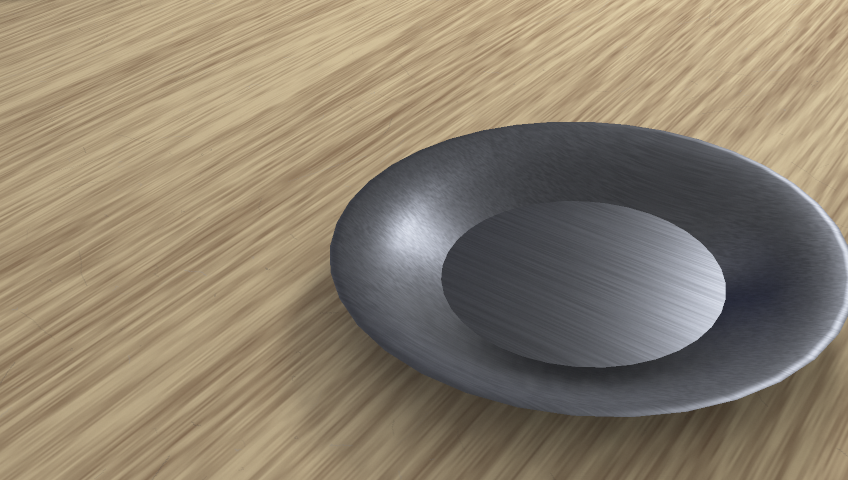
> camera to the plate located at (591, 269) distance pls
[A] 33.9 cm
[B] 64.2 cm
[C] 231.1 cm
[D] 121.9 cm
A
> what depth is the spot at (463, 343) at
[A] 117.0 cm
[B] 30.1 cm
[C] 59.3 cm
B
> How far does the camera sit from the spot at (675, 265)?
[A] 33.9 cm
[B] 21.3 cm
A
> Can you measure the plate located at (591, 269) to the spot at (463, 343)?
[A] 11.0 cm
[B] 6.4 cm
B
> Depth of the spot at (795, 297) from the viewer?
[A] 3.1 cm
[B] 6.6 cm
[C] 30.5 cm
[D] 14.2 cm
C
